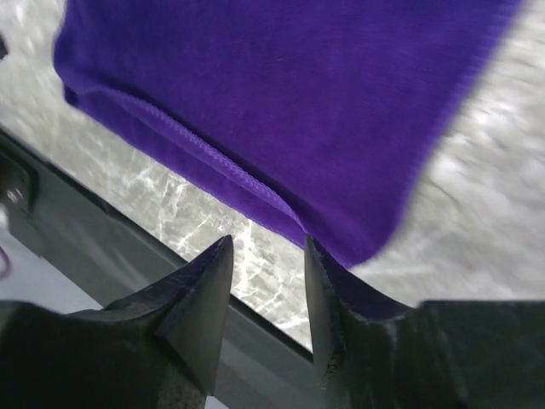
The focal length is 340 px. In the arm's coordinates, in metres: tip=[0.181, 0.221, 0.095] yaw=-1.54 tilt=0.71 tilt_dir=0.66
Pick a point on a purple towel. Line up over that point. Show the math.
Purple towel: at (303, 110)
Going straight down, the gripper lands at: (326, 198)
Gap right in the image ≈ -0.017 m
Gap up in the image ≈ 0.055 m
Image right, in the arm's axes = (cos(yaw), sin(yaw)) = (cos(-1.54), sin(-1.54)) = (0.031, -1.000)
Image up, in the arm's axes = (-sin(yaw), cos(yaw)) = (1.000, 0.031)
Move = gap right × image right + gap up × image up = -0.017 × (0.031, -1.000) + 0.055 × (1.000, 0.031) = (0.054, 0.019) m
Target = tip + move = (0.181, 0.221) + (0.054, 0.019) = (0.235, 0.240) m
Distance to move = √(0.054² + 0.019²) = 0.057 m
Lined up already (within 0.02 m)? 0.057 ≥ 0.02, so no
